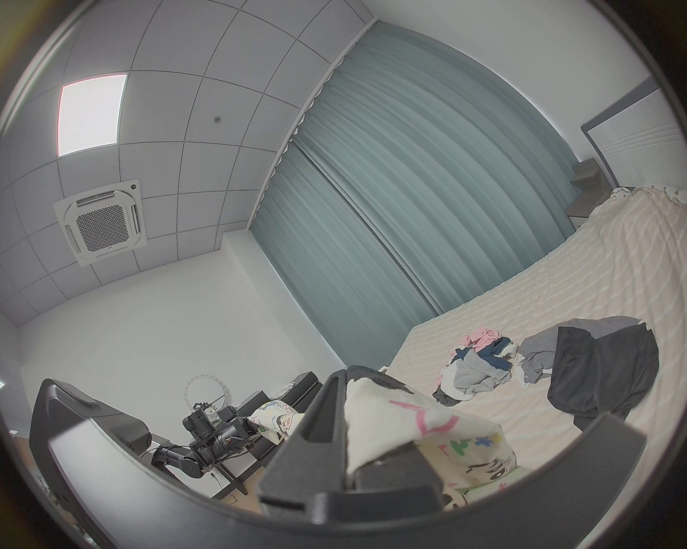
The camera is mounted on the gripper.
Distance from camera: which is greater, the spot at pixel (253, 117) or the spot at pixel (233, 269)? Answer in a sentence.
The spot at pixel (233, 269), it's more distant.
Pick the farther one: the spot at pixel (254, 261) or the spot at pixel (244, 191). Answer in a sentence.
I think the spot at pixel (254, 261).
Which one is closer to the lens, the spot at pixel (403, 129) or the spot at pixel (244, 311), in this image? Answer in a sentence.
It's the spot at pixel (403, 129).
Depth to the spot at pixel (310, 303), please. No need to be exact. Answer in a sentence.
It's about 2.5 m away.
